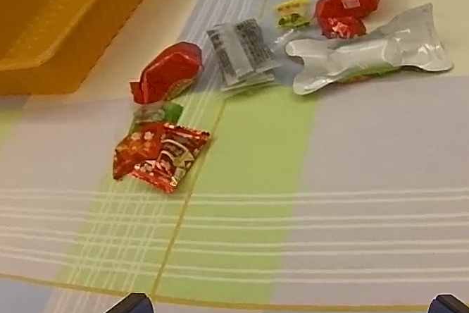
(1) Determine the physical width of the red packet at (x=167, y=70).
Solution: approximately 3.6 cm
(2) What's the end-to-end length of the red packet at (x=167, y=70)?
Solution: approximately 6.6 cm
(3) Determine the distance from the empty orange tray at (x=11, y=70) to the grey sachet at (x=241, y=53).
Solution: approximately 20.0 cm
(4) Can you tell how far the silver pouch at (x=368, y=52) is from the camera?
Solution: approximately 35.9 cm
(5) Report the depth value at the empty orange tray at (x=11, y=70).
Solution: approximately 39.6 cm
